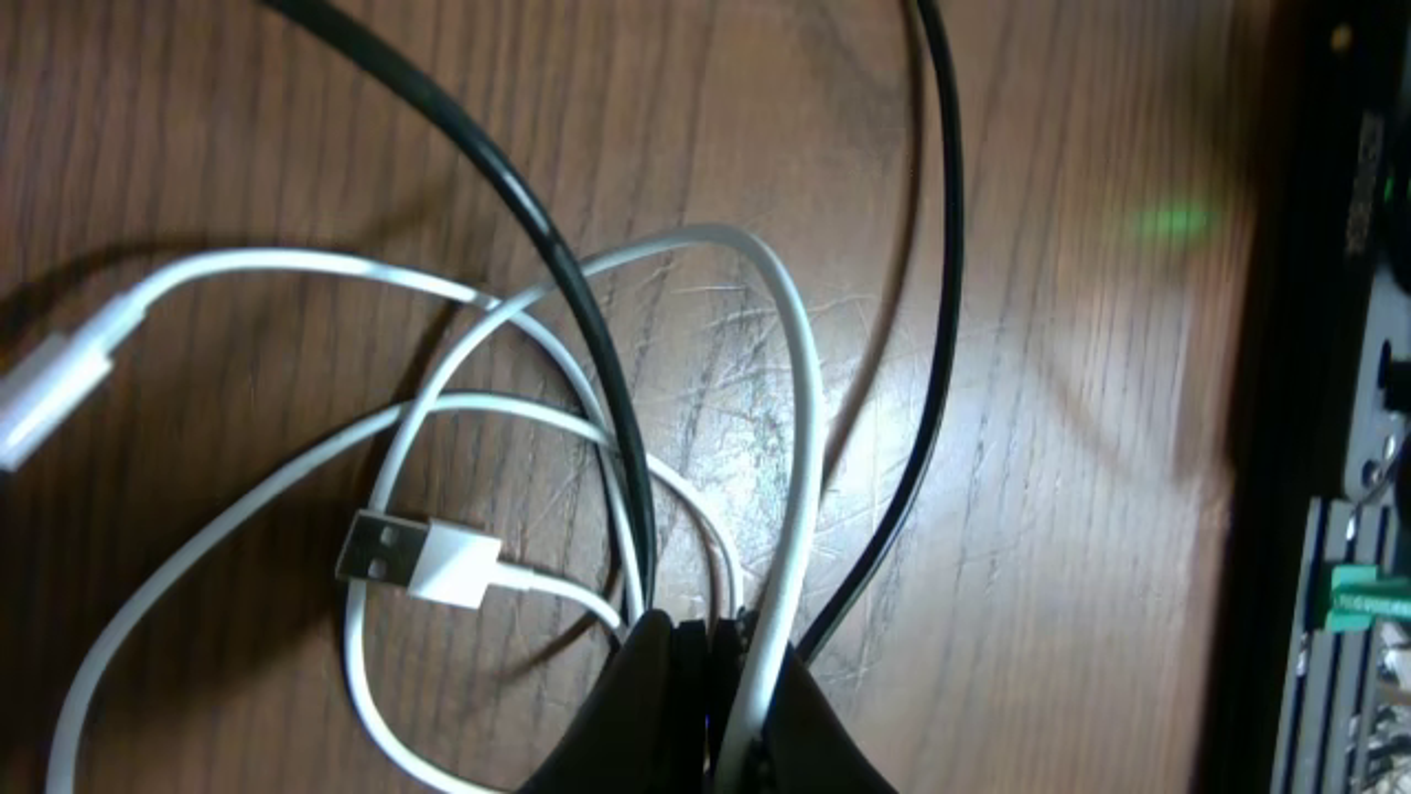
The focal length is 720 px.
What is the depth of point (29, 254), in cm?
10.7
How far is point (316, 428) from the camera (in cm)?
12.5
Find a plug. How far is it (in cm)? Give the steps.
Location: (433, 559)
Edges: (415, 597), (434, 520)
Size in the image = sqrt((434 - 415)^2 + (597 - 520)^2) = 79 px
True size: about 1.4 cm
Distance = focal length * true size / size in the image = 720 * 1.4 / 79 = 12.8 cm
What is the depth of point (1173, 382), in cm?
22.9
